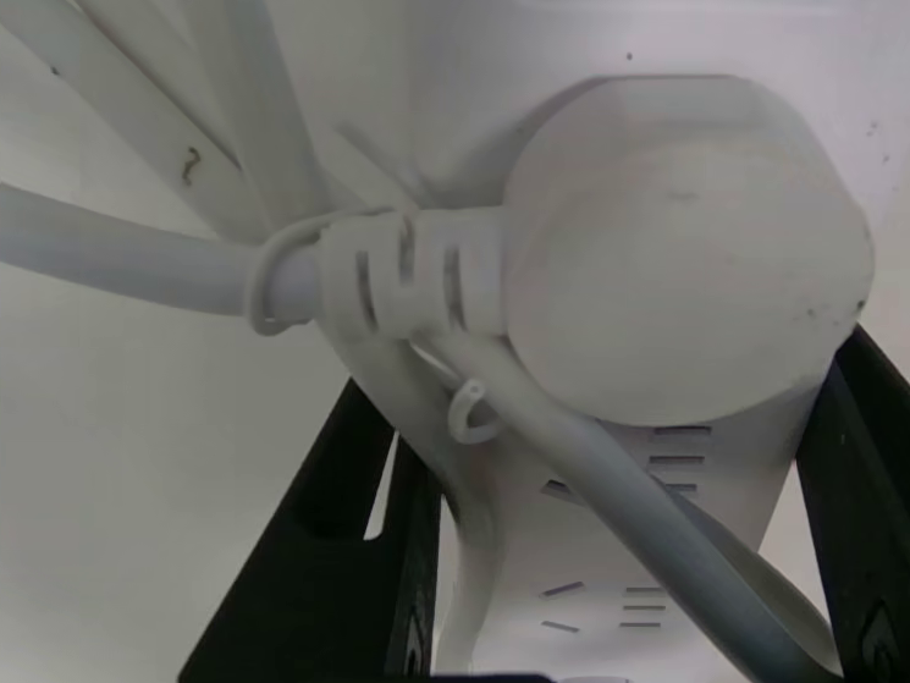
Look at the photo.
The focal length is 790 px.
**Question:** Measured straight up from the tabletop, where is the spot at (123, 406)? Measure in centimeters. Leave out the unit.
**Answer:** 0.0

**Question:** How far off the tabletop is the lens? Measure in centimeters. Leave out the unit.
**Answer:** 11.4

